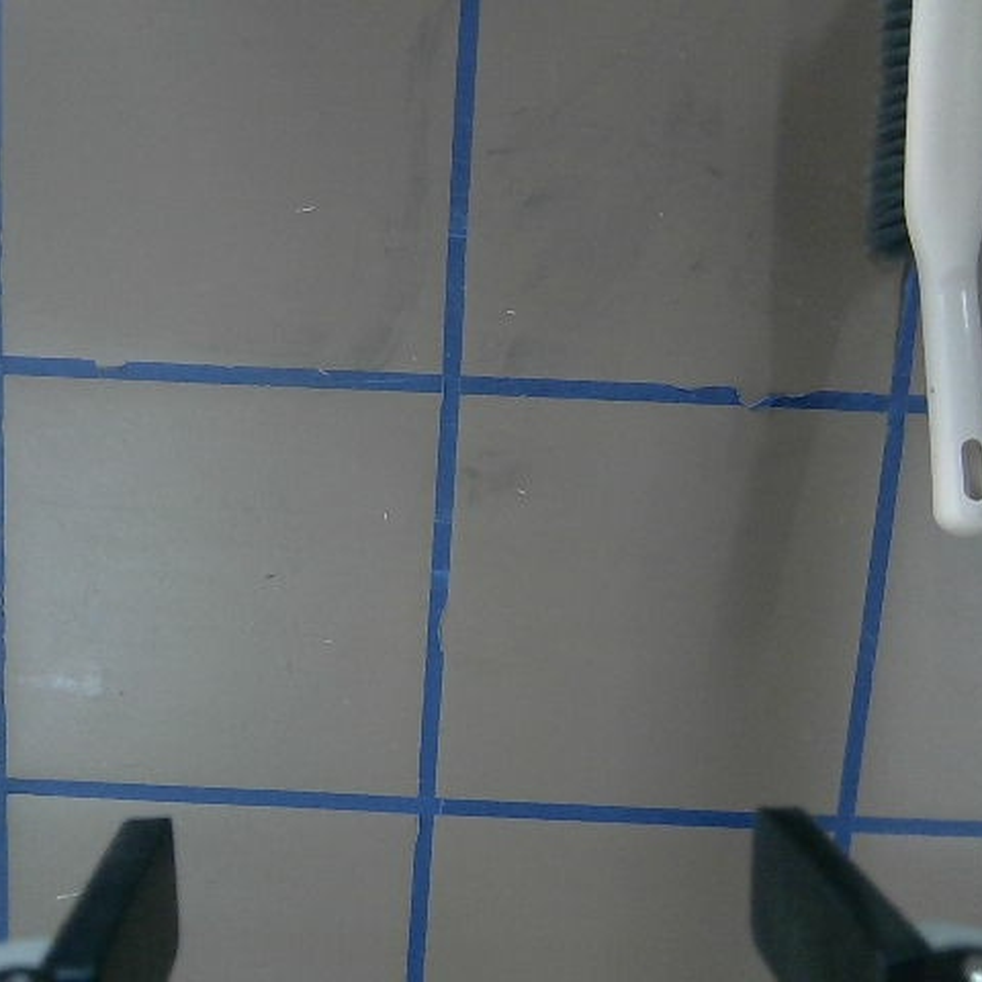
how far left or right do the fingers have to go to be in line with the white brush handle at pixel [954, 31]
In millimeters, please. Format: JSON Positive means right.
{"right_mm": 239}
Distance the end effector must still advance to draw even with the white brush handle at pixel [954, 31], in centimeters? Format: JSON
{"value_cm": 29.0}
